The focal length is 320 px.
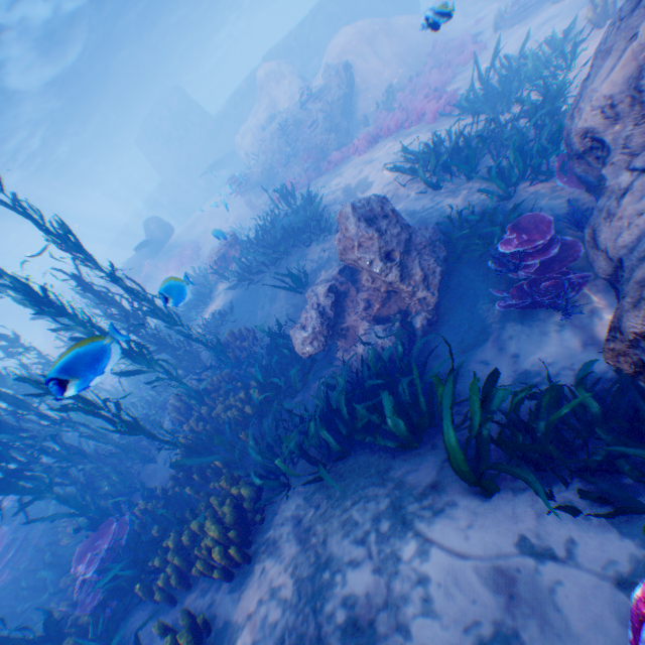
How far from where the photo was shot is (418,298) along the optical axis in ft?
20.6

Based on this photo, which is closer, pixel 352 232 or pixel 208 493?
pixel 352 232

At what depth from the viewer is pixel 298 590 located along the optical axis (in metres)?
3.63

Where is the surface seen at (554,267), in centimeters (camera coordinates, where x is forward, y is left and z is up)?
(514, -370, 87)

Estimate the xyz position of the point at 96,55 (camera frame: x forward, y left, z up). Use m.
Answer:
(20.83, 14.61, 17.22)

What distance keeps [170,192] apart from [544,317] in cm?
4087

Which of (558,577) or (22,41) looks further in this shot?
(22,41)

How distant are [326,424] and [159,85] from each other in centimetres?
4576

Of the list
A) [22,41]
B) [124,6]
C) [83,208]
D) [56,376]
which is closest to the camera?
[56,376]

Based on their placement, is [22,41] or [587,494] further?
[22,41]

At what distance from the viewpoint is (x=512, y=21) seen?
43.4 ft

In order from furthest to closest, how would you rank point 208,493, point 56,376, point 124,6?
point 124,6
point 208,493
point 56,376

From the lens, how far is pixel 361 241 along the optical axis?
234 inches

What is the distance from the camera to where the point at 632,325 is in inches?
112

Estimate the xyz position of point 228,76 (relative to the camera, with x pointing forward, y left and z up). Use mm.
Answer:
(69188, 20216, 52864)

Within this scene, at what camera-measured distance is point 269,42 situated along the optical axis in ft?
259

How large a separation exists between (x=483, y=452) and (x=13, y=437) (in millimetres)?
8422

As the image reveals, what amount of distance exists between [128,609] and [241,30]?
6281cm

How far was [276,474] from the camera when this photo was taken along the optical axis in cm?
547

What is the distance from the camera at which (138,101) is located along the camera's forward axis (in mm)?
34844

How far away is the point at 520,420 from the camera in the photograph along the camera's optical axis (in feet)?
12.6

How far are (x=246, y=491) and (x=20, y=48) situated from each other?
22.5 metres

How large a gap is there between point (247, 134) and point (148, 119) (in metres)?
16.8
